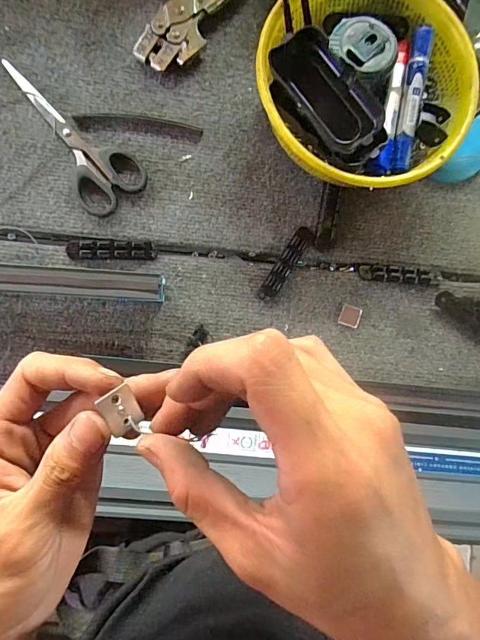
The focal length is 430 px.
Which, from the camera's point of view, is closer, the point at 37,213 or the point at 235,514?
the point at 235,514

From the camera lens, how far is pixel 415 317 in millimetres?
421

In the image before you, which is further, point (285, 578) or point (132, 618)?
point (132, 618)

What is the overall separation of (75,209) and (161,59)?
0.536 ft

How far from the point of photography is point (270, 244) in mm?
412

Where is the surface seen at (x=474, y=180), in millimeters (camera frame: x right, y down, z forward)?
(239, -142, 437)

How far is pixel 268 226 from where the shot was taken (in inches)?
16.27

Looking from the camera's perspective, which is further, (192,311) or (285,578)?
(192,311)

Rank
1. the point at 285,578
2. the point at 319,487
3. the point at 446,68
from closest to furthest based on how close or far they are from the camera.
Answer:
the point at 319,487
the point at 285,578
the point at 446,68

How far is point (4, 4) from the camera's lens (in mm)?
404

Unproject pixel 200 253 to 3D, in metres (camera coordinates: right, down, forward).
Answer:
(-0.038, -0.064, 0.413)

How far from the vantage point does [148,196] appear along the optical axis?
40.4cm

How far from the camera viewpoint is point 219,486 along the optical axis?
0.535 ft

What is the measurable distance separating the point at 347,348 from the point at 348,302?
4.5cm

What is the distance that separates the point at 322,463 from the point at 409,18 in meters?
0.436

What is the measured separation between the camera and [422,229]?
1.402 feet

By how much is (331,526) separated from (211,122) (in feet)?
1.275

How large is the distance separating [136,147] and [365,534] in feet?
1.263

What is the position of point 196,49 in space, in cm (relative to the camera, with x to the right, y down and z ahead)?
(-4.1, -25.8, 40.8)

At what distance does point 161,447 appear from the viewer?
169 mm

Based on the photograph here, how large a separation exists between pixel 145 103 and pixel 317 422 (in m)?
0.389

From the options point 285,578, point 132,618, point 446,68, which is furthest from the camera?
point 446,68

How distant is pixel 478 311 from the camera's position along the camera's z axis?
0.422 metres
